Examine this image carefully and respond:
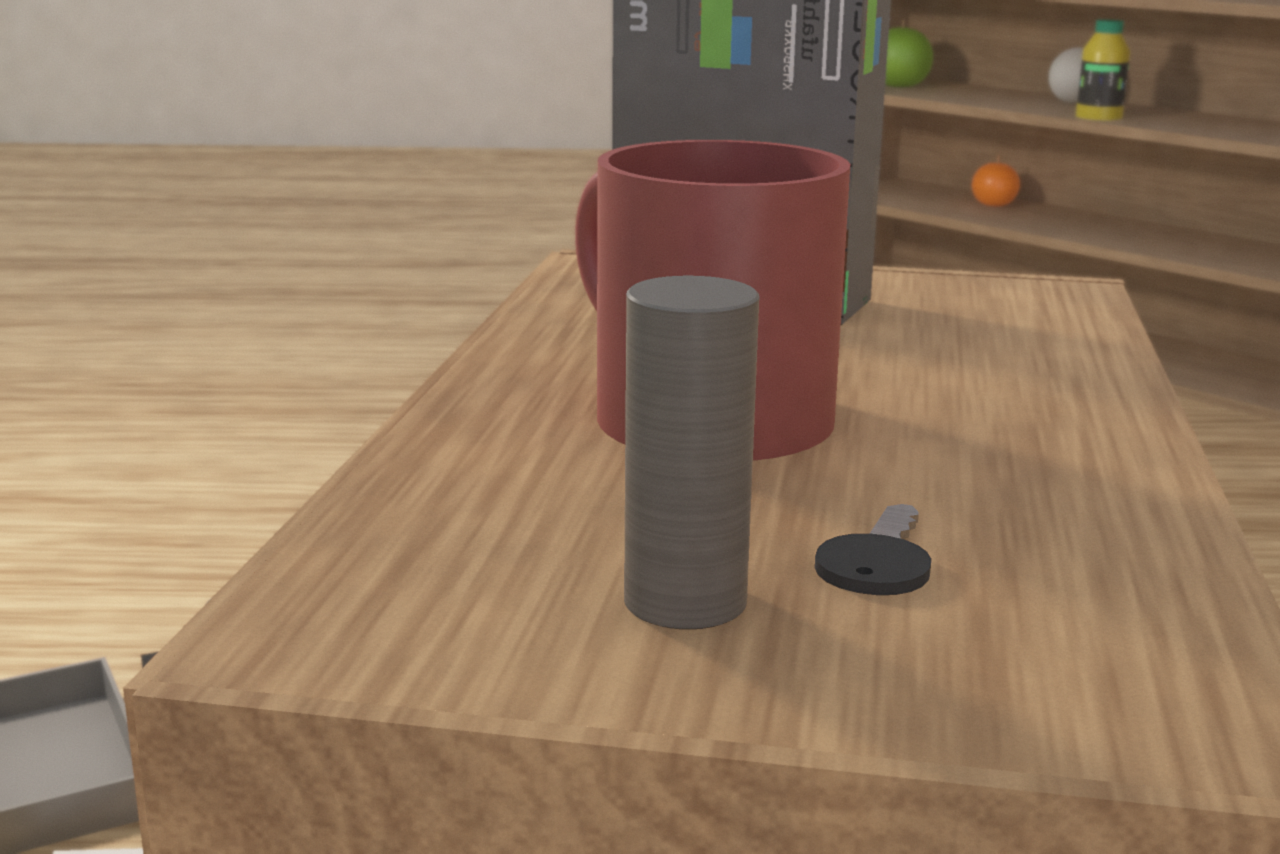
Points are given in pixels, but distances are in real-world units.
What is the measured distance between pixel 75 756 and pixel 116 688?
52 mm

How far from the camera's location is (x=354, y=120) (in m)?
3.173

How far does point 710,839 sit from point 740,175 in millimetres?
231

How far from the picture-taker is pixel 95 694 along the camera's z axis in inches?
41.96

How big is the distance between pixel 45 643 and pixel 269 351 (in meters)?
0.740

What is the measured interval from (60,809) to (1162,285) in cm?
146.1

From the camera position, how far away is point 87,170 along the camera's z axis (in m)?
2.908

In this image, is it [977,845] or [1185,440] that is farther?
[1185,440]

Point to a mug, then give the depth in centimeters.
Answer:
(731, 243), 39.3 centimeters

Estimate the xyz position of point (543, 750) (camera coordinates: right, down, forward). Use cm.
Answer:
(-1.8, 6.0, 28.1)

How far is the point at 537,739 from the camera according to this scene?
0.281 meters

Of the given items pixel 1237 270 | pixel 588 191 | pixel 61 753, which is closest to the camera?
pixel 588 191

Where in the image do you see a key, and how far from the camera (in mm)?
(877, 557), 350 mm

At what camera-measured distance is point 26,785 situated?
963mm

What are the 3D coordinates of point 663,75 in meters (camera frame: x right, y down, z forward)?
(0.008, -0.125, 0.537)

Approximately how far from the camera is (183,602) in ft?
3.974

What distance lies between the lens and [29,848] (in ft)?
2.969

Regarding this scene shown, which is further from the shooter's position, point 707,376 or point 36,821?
point 36,821

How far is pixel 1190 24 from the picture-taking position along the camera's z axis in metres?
1.783
